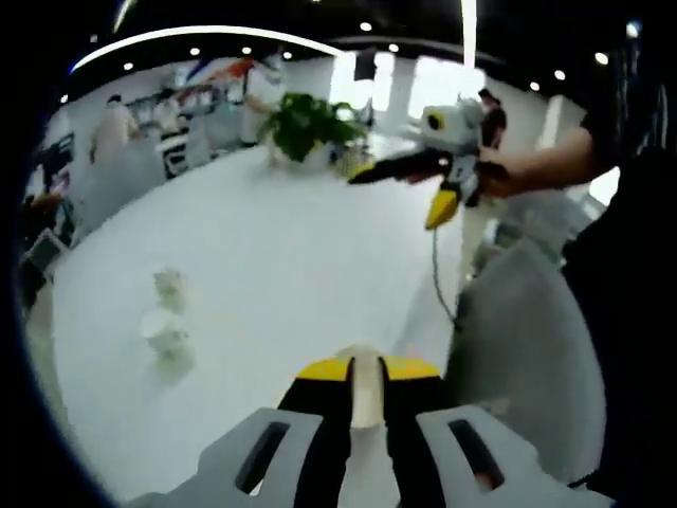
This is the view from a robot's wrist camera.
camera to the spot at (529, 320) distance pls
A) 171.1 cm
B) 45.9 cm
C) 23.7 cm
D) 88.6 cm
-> C)
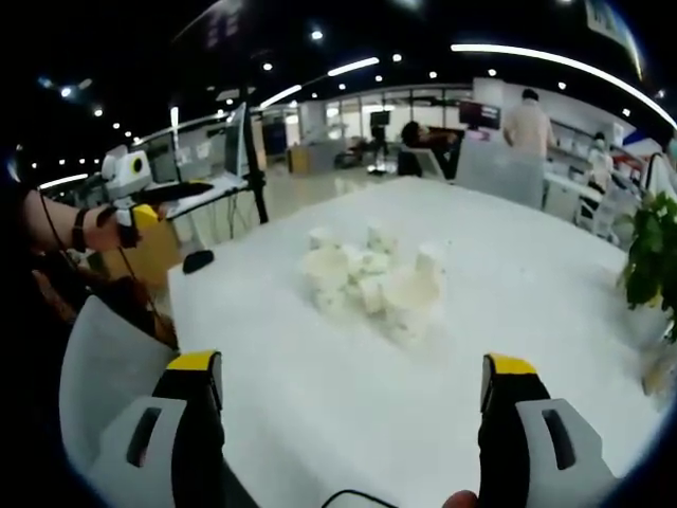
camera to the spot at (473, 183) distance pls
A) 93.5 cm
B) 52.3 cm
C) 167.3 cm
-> A)
